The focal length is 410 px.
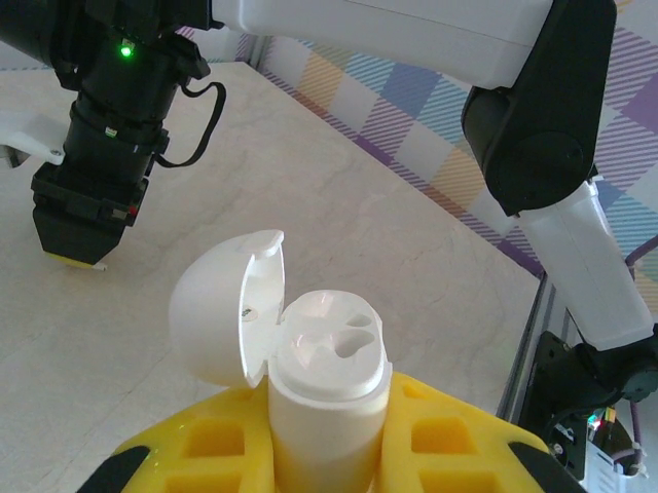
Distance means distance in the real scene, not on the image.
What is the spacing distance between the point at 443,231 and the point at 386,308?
24.2 cm

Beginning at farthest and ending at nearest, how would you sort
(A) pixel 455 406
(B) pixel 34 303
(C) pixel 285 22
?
(B) pixel 34 303
(C) pixel 285 22
(A) pixel 455 406

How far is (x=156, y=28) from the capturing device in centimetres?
22.5

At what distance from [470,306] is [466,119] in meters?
0.307

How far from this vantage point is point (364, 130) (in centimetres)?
82.7

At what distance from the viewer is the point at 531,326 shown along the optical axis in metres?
0.563

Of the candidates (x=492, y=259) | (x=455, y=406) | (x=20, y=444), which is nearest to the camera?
(x=455, y=406)

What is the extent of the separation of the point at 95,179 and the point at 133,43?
101 millimetres

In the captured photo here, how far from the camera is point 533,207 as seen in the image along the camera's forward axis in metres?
0.266

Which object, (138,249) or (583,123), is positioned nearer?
(583,123)

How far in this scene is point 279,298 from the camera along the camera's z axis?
0.308 feet

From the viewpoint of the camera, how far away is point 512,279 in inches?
24.88

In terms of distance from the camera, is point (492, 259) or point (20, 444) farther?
point (492, 259)

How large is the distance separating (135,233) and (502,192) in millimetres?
336

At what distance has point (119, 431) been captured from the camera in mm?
274

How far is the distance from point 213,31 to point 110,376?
0.694m

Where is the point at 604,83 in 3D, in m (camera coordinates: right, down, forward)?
(0.151, -0.088, 0.214)

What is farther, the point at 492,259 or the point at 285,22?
the point at 492,259

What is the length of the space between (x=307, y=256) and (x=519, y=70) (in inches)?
12.11

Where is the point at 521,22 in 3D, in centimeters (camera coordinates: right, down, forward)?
(10.5, -12.0, 21.1)

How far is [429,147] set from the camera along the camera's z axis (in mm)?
769

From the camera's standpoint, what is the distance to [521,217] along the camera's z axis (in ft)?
0.937

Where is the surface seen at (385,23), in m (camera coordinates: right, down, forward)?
(0.034, -0.125, 0.222)
